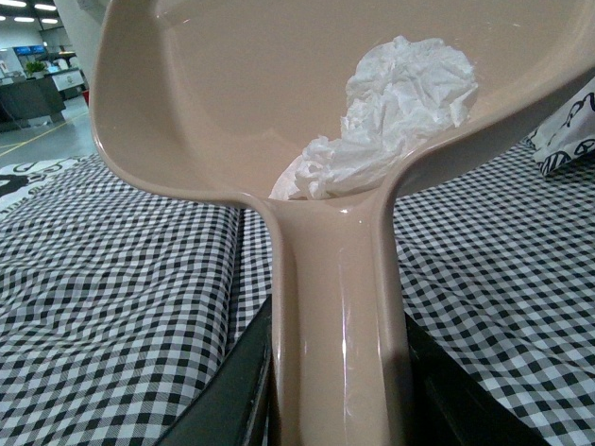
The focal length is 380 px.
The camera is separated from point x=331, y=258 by 0.093 metres.
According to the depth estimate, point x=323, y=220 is 0.101 metres from the camera.
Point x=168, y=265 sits 0.561 metres from the camera.
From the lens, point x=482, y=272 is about 0.532 metres away.
